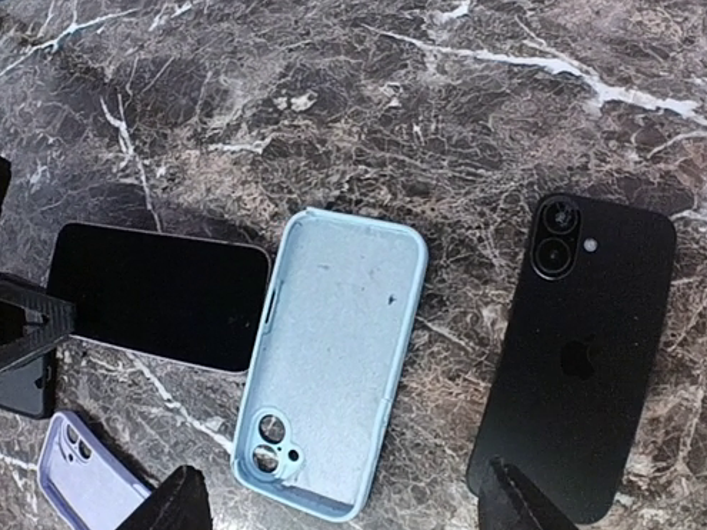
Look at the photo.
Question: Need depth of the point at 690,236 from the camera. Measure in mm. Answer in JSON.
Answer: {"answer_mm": 195}

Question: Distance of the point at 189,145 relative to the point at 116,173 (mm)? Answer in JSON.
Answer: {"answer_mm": 70}

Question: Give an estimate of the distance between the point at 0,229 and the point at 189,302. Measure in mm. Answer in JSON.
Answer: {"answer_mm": 268}

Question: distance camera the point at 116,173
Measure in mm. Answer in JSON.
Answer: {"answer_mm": 325}

